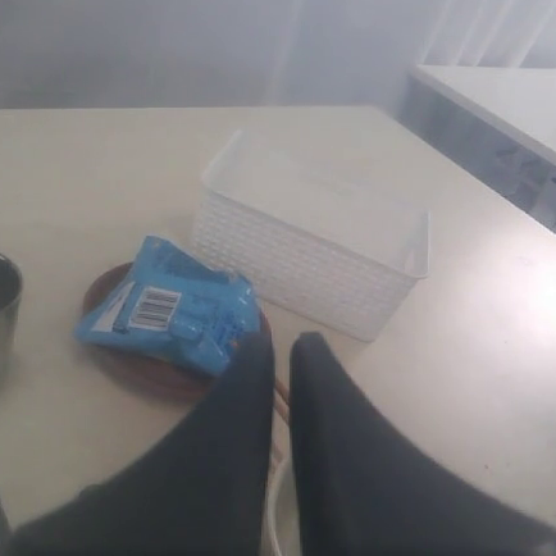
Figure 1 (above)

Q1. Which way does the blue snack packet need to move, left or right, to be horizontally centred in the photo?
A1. Right.

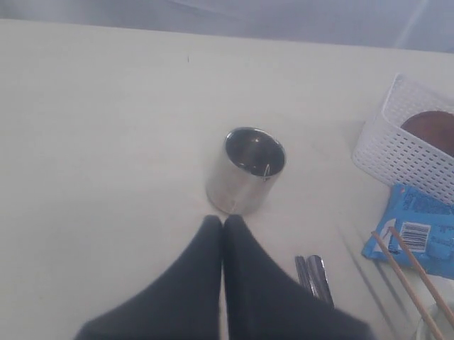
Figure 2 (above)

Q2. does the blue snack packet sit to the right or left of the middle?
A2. Right.

